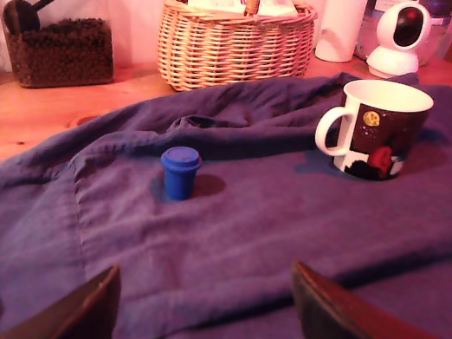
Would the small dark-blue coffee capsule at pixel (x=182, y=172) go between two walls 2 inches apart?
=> yes
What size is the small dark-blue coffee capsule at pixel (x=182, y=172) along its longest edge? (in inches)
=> approximately 1.9 inches
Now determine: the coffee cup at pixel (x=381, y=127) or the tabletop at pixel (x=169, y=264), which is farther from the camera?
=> the coffee cup
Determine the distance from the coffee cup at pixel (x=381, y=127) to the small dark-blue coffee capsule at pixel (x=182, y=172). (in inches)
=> approximately 7.6 inches
